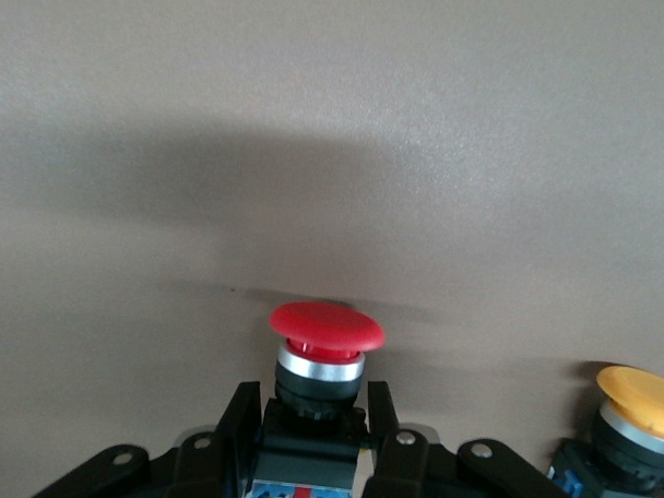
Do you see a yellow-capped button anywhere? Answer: yes
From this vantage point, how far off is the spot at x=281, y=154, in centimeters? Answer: around 15.0cm
